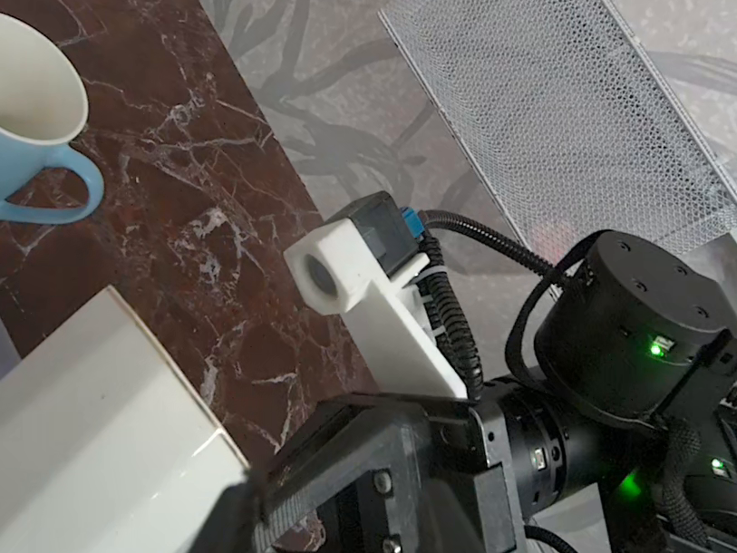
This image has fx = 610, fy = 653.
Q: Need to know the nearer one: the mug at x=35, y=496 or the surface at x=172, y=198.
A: The mug at x=35, y=496
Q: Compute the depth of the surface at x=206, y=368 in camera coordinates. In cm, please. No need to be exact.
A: ~48 cm
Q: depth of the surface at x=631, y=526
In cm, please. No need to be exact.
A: ~31 cm
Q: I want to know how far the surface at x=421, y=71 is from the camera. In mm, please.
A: ~618 mm
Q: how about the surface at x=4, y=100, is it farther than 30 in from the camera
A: No
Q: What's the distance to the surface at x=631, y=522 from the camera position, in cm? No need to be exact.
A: ~31 cm
